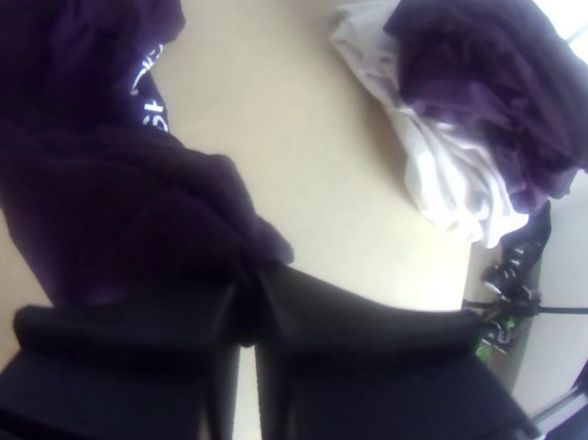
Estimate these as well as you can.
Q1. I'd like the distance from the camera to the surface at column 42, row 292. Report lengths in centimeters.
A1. 25.9 centimeters

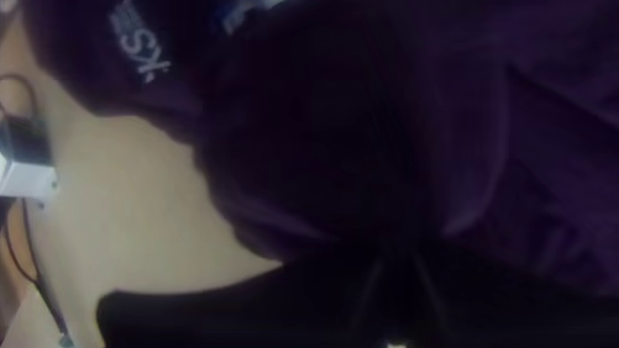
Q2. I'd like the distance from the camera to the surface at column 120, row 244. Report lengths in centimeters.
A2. 35.3 centimeters

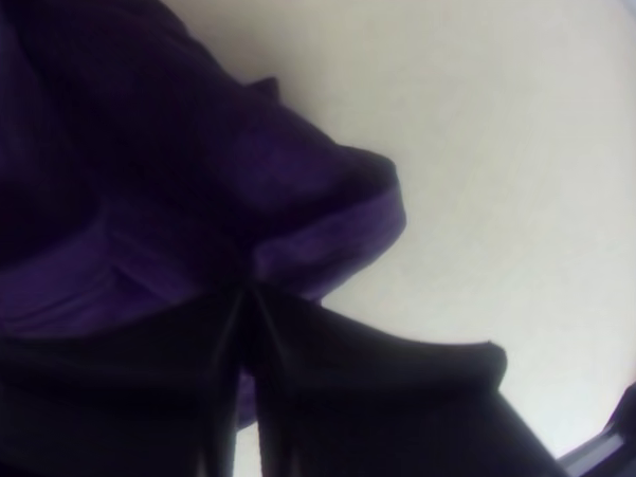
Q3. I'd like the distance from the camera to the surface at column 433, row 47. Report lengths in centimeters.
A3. 18.7 centimeters

